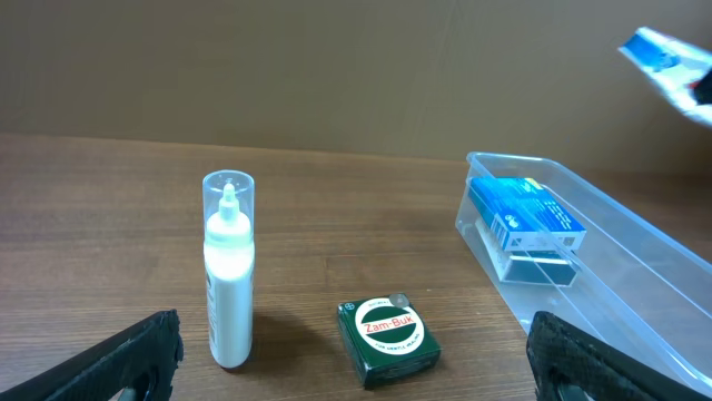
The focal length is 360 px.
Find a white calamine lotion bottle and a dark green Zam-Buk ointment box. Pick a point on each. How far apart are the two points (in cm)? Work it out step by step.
White calamine lotion bottle: pixel (228, 185), depth ~ 20.5 cm
Dark green Zam-Buk ointment box: pixel (389, 340), depth ~ 27.4 cm
Offset in the image plane ~ 15.1 cm
Depth offset = 27.4 - 20.5 = 6.9 cm
Total distance = sqrt(offset in the image plane**2 + depth offset**2) = sqrt(15.1**2 + 6.9**2) = 16.6 cm
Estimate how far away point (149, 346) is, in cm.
8.2
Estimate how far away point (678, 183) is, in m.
0.770
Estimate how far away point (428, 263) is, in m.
0.403
